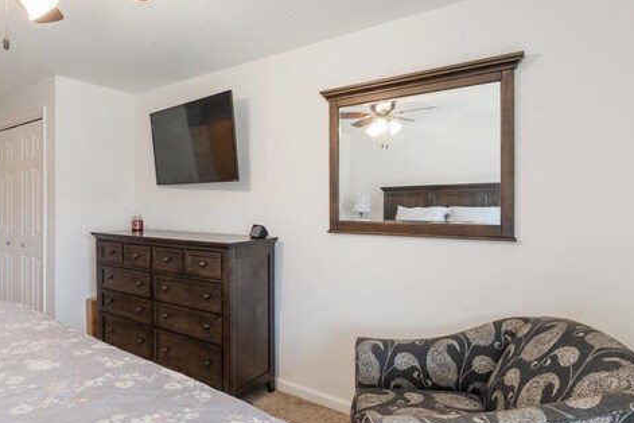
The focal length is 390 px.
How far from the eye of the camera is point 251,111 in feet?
9.33

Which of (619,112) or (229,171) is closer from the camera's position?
(619,112)

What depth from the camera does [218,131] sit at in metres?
2.76

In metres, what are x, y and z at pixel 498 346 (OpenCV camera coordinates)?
(0.75, 0.57, 1.77)

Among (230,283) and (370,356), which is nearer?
(370,356)

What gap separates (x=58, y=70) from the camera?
9.28 feet

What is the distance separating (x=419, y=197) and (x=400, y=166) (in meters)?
0.21

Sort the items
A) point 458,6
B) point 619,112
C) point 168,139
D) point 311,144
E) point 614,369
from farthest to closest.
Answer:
point 168,139 > point 311,144 > point 458,6 > point 619,112 > point 614,369

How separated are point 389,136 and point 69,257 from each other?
2711 mm

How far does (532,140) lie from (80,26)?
250 centimetres

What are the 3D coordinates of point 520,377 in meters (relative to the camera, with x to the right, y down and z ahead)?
(0.71, 0.58, 1.49)

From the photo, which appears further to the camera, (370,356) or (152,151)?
(152,151)

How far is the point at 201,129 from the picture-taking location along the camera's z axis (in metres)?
2.87

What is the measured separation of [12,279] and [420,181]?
146 inches

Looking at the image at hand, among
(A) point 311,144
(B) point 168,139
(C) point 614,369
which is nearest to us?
(C) point 614,369

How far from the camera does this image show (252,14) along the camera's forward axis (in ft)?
6.90

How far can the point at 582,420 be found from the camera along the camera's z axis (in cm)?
109

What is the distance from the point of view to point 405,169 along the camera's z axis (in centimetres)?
227

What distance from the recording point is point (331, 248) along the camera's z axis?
2527 mm

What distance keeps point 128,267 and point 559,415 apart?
264 centimetres

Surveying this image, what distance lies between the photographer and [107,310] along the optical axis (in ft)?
9.71

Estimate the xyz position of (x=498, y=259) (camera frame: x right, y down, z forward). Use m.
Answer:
(0.88, 0.23, 2.06)

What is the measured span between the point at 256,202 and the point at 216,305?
2.65ft
